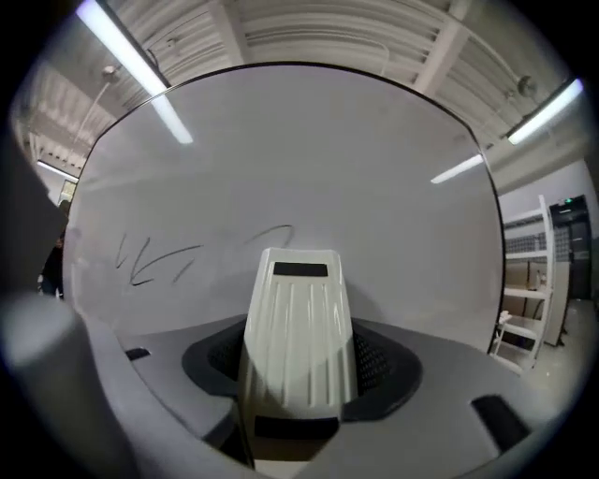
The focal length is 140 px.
Where along the depth axis is point (x=178, y=275), counting from the camera? Give it in cm.
around 10.5 cm
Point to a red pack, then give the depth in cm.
not in view
